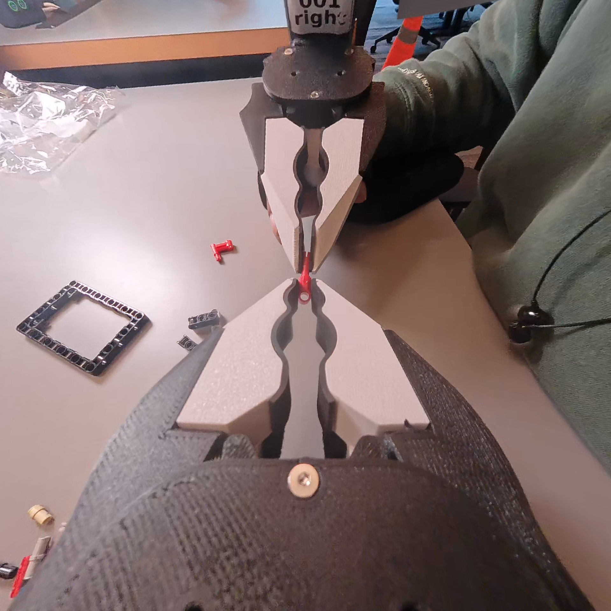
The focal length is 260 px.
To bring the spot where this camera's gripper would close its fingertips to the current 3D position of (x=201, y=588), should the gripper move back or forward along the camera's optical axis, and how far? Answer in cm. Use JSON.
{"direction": "back", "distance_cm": 11.5}

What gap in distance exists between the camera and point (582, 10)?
16.9 cm

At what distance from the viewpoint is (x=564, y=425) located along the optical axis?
0.17 m

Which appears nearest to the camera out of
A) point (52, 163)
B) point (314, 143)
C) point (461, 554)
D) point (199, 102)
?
point (461, 554)

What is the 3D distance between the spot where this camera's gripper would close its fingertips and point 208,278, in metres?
0.13

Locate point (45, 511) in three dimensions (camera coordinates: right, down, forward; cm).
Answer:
(-15.0, 11.9, 14.8)

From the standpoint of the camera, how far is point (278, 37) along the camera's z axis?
0.46 m

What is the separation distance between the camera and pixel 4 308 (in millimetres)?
228

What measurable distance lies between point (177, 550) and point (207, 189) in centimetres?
34.3

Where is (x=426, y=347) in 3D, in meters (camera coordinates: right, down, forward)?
(0.094, 0.033, 0.199)

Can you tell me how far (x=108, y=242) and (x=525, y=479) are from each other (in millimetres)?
396

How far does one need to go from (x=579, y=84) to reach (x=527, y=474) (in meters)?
0.25

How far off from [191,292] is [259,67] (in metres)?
0.54

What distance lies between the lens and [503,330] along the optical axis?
0.21m

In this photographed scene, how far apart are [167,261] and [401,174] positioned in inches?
10.45

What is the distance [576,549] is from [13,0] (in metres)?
1.04

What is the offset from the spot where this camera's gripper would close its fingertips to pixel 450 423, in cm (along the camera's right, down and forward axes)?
(3.6, 4.4, -8.8)

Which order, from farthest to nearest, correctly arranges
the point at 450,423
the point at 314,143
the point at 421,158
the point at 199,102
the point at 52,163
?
the point at 199,102 > the point at 52,163 > the point at 421,158 > the point at 314,143 > the point at 450,423

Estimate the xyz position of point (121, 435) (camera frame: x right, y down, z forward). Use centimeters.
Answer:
(-4.4, 3.1, 6.2)

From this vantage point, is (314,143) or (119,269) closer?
(314,143)

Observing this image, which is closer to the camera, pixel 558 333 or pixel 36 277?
pixel 558 333

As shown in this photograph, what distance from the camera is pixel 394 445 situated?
0.197 ft

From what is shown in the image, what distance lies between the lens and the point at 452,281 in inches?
9.16

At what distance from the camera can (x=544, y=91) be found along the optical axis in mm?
185

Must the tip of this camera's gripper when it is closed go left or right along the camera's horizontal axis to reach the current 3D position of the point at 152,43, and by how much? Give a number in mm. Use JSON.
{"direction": "left", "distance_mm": 268}

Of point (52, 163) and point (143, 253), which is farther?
point (52, 163)

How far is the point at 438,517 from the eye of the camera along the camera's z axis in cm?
4.5
